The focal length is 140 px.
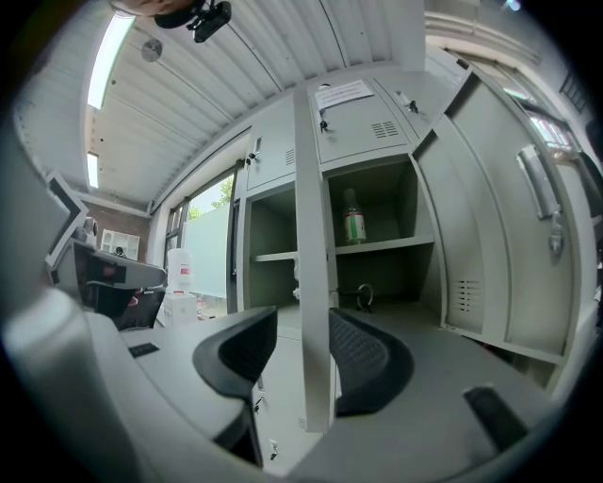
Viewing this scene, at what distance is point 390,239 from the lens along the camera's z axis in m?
0.616

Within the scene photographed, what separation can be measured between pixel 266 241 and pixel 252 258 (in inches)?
4.40

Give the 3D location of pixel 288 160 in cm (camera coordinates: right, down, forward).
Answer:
(-4.6, -25.9, 44.1)

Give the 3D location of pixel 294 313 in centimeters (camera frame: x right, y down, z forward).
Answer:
(-2.9, 27.3, 47.5)

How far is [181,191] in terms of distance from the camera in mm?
2251

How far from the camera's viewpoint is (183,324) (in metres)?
0.999

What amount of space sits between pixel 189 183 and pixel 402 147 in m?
3.019

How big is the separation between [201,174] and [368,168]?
8.513 ft

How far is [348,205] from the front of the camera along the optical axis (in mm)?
450

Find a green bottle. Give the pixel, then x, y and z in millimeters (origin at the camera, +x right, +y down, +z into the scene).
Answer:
[353,217], at (158, -63, 419)

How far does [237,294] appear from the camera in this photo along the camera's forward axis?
0.435m

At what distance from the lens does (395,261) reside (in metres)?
0.586

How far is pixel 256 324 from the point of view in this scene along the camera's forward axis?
0.233 feet

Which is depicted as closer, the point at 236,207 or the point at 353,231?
the point at 353,231

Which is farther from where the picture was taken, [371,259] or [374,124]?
[371,259]

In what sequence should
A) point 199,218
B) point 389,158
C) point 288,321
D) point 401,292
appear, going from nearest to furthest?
point 389,158 < point 288,321 < point 401,292 < point 199,218

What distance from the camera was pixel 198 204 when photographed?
7.416 ft

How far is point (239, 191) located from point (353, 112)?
1657 mm
